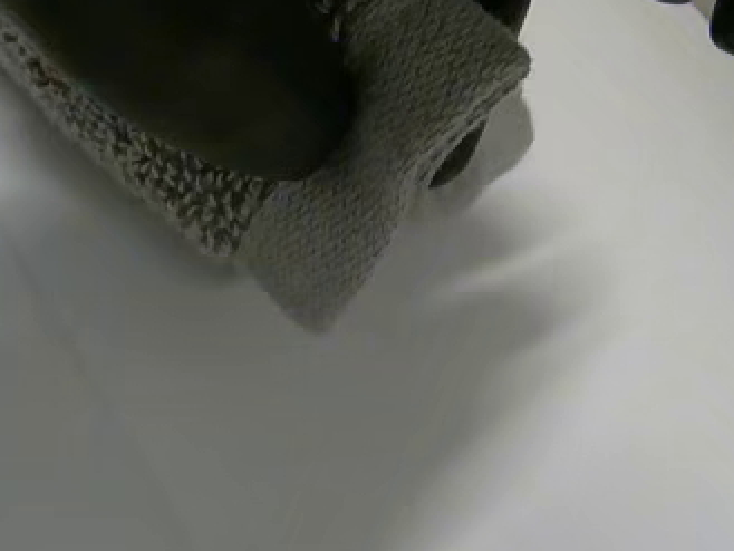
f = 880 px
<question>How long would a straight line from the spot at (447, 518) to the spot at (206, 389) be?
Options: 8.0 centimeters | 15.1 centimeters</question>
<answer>8.0 centimeters</answer>
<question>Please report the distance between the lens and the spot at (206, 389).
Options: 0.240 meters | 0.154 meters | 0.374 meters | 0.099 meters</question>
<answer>0.240 meters</answer>
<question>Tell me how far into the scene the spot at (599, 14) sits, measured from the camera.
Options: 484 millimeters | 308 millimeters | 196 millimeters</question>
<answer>484 millimeters</answer>
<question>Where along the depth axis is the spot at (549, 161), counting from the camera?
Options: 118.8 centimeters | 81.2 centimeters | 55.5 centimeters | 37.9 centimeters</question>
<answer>37.9 centimeters</answer>
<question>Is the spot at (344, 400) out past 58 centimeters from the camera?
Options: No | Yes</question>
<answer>No</answer>
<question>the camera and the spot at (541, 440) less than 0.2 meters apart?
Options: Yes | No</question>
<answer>No</answer>
